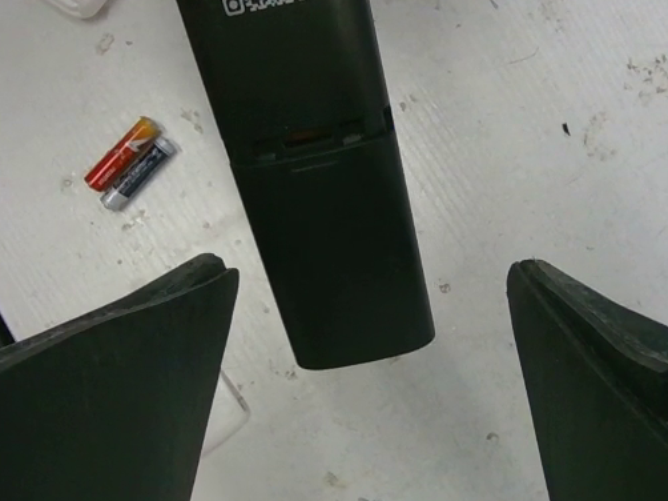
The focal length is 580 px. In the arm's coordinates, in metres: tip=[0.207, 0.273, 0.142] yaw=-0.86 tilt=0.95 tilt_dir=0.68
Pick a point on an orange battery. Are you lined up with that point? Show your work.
Orange battery: at (143, 132)
Going straight down, the gripper lands at: (368, 268)
Error right in the picture ≈ -0.107 m
Error up in the picture ≈ 0.060 m
Picture right, in the arm's axes = (cos(yaw), sin(yaw)) = (cos(-0.86), sin(-0.86)) = (0.652, -0.758)
Picture up, in the arm's axes = (-sin(yaw), cos(yaw)) = (0.758, 0.652)
Move = error right · picture right + error up · picture up = -0.107 · (0.652, -0.758) + 0.060 · (0.758, 0.652) = (-0.024, 0.120) m
Goal = tip + move = (0.207, 0.273) + (-0.024, 0.120) = (0.183, 0.393) m
Length of the move = √((-0.024)² + 0.120²) = 0.122 m
Lined up (within 0.02 m)? 0.122 ≥ 0.02, so no
